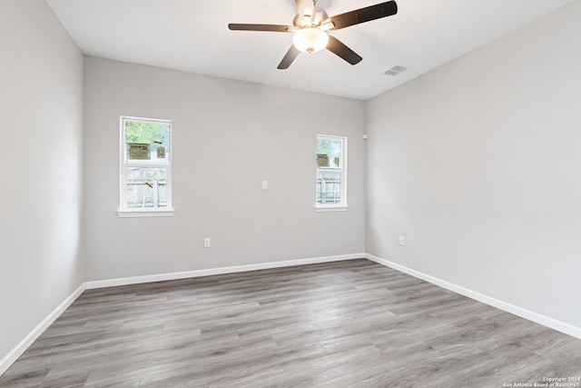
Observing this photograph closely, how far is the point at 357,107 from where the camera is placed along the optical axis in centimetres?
468

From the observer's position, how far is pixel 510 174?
2.67m

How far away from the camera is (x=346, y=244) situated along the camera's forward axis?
462cm

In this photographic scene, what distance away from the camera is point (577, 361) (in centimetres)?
190

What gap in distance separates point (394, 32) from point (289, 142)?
2.00m

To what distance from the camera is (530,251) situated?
2533 mm

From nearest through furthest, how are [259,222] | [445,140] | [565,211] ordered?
1. [565,211]
2. [445,140]
3. [259,222]

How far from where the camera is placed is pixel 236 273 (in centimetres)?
385

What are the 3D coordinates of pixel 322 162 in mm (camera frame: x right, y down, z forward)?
(531, -523, 4523)

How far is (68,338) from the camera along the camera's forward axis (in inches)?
85.5

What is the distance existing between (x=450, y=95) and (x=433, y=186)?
1.10m

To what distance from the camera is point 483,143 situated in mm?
2902

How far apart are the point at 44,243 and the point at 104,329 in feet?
2.87

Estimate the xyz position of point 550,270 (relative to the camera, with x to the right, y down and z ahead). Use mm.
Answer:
(2262, 663, 2389)

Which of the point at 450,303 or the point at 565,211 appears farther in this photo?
the point at 450,303

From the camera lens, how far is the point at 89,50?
3070 mm

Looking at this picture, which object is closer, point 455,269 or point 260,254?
point 455,269

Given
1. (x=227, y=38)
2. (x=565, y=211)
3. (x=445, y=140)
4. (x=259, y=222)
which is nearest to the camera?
(x=565, y=211)

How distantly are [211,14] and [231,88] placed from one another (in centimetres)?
140

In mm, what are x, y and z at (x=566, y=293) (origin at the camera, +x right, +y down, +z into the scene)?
(2300, 823, 2285)

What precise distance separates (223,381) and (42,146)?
2.30 metres

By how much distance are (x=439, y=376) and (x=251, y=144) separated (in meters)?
3.27
